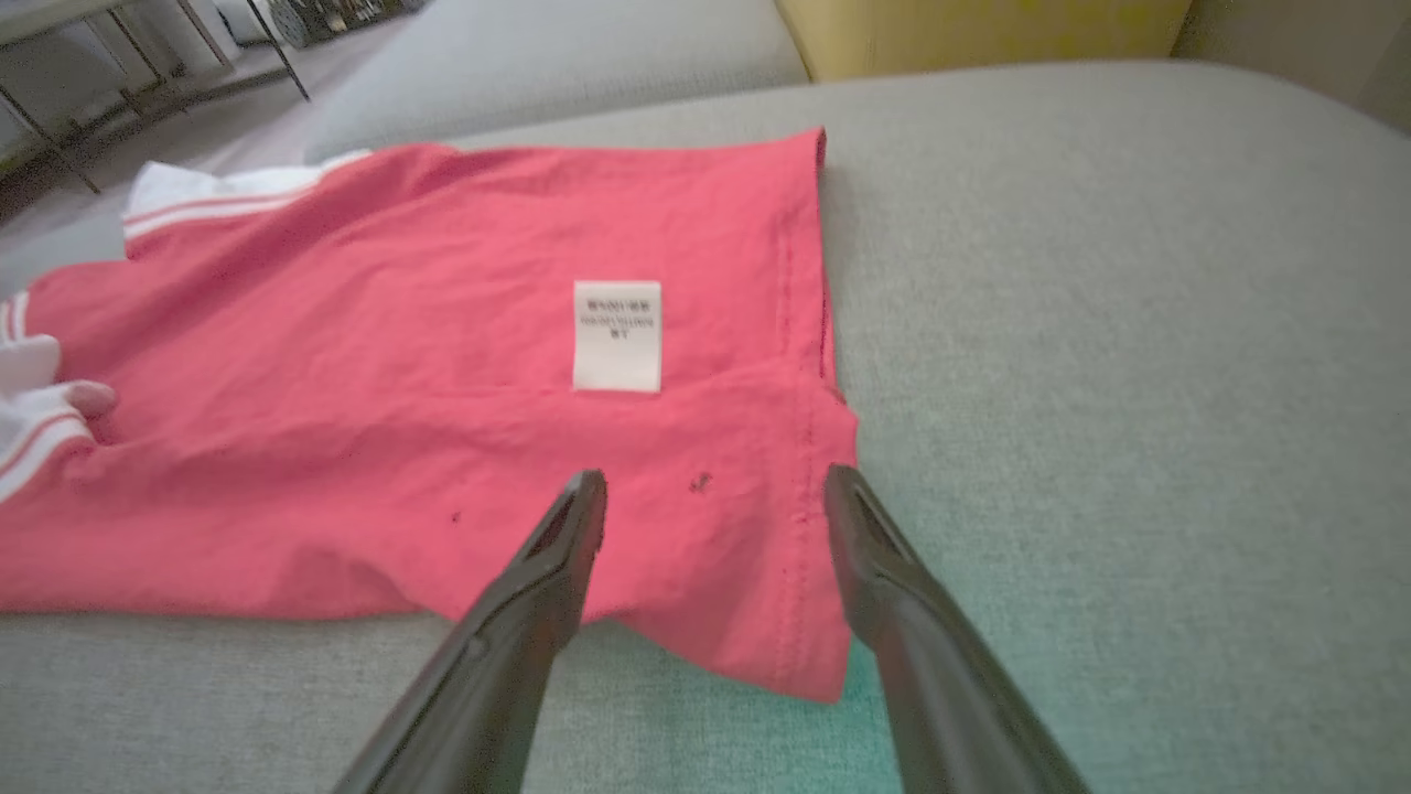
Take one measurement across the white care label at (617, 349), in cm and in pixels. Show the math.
Actual size ~ 3.3 cm
Edge pixels: (617, 389), (618, 281)
Size in pixels = sqrt((618 - 617)**2 + (389 - 281)**2) = 108 px
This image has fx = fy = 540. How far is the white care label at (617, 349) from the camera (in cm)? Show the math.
Depth = focal length * actual size / size in pixels = 540 * 3.3 / 108 = 16.5 cm
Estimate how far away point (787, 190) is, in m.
0.223
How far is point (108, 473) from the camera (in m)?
0.179
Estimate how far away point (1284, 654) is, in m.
0.127
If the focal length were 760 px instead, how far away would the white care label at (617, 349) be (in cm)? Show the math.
Depth = focal length * actual size / size in pixels = 760 * 3.3 / 108 = 23.2 cm
